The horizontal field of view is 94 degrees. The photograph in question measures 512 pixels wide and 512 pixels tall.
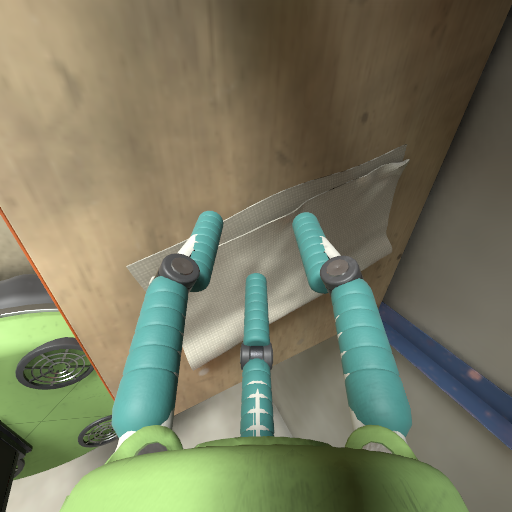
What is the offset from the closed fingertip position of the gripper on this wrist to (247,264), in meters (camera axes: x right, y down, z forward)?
(-0.009, 0.008, 0.103)

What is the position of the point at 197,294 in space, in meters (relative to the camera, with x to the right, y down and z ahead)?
(-0.055, 0.037, 0.224)

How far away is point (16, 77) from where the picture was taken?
110 millimetres

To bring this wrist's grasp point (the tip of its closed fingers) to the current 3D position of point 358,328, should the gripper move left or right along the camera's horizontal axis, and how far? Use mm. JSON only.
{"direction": "right", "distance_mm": 28}

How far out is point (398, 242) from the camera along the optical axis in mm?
365

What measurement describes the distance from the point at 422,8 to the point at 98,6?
9.28 inches

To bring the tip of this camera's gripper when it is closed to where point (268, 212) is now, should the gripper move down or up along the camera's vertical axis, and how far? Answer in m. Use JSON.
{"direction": "up", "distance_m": 0.040}

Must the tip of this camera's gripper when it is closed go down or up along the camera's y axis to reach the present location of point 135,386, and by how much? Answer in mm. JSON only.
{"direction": "down", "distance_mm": 30}

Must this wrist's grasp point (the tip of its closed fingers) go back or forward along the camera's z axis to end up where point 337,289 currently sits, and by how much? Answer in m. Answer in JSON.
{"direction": "back", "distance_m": 0.049}

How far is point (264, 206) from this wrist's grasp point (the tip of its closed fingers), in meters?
0.09

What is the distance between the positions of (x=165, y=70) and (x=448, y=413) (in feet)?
1.92

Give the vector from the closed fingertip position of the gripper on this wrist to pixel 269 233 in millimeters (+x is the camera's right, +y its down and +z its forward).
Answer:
(12, -22, 97)

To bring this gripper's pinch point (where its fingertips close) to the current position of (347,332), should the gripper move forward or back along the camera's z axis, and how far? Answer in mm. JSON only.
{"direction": "back", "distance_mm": 61}

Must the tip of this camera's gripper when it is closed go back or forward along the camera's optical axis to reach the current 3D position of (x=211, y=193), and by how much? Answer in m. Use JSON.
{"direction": "forward", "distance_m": 0.052}

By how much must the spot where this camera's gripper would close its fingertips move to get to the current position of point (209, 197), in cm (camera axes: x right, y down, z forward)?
(-3.7, -4.5, 5.3)

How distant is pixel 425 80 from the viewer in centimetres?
22.8

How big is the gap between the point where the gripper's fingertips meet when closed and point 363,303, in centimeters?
6.7

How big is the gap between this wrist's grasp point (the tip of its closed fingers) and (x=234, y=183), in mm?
83

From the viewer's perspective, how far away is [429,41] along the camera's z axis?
0.21 metres

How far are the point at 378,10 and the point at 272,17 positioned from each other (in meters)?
0.09
